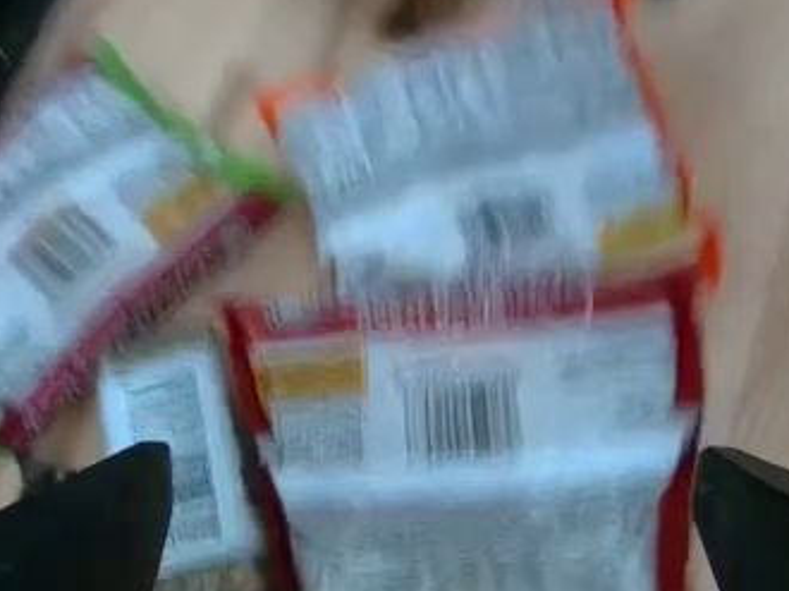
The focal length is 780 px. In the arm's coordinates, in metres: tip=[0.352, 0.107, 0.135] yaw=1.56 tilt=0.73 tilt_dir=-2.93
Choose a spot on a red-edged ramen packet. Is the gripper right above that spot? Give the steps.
Red-edged ramen packet: at (472, 484)
Going straight down, the gripper lands at: (479, 543)
Gap right in the picture ≈ 0.000 m
Gap up in the picture ≈ 0.014 m
Picture right, in the arm's axes = (cos(yaw), sin(yaw)) = (cos(1.56), sin(1.56)) = (0.011, 1.000)
Picture up, in the arm's axes = (-sin(yaw), cos(yaw)) = (-1.000, 0.011)
Move = gap right × picture right + gap up × picture up = 0.000 × (0.011, 1.000) + 0.014 × (-1.000, 0.011) = (-0.014, 0.000) m
New position = tip + move = (0.352, 0.107) + (-0.014, 0.000) = (0.338, 0.107) m
Length of the move = √((-0.014)² + 0.000²) = 0.014 m
Lined up (within 0.02 m)? 0.014 < 0.02, so yes
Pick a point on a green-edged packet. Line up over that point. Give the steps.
Green-edged packet: at (41, 257)
Going straight down, the gripper lands at: (479, 543)
Gap right in the picture ≈ -0.142 m
Gap up in the picture ≈ 0.096 m
Picture right, in the arm's axes = (cos(yaw), sin(yaw)) = (cos(1.56), sin(1.56)) = (0.011, 1.000)
Picture up, in the arm's axes = (-sin(yaw), cos(yaw)) = (-1.000, 0.011)
Move = gap right × picture right + gap up × picture up = -0.142 × (0.011, 1.000) + 0.096 × (-1.000, 0.011) = (-0.098, -0.141) m
New position = tip + move = (0.352, 0.107) + (-0.098, -0.141) = (0.254, -0.034) m
Length of the move = √((-0.098)² + (-0.141)²) = 0.172 m
Lined up already (within 0.02 m)? 0.172 ≥ 0.02, so no
